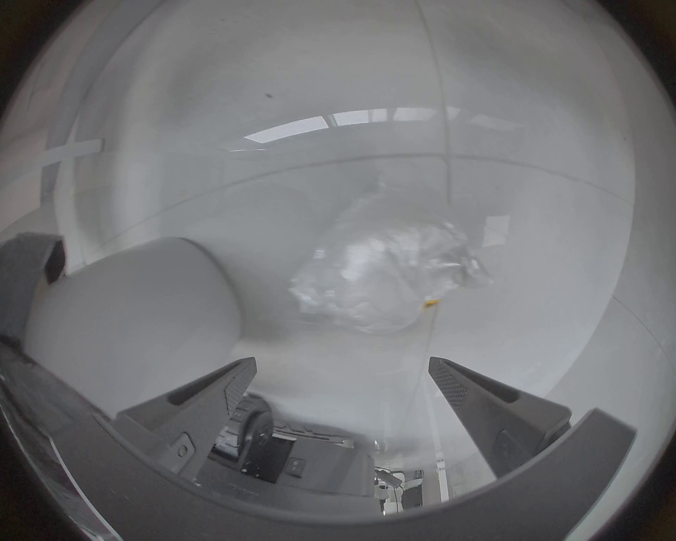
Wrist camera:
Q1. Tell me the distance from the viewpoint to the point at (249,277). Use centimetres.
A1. Around 19.1 centimetres.

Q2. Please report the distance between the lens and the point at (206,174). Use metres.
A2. Approximately 0.146 metres.

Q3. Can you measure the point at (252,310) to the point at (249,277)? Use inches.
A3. 1.8 inches

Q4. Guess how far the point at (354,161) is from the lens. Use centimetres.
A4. Maybe 13.2 centimetres.

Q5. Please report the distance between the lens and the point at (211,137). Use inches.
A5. It's 5.1 inches away.

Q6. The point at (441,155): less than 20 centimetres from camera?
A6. yep

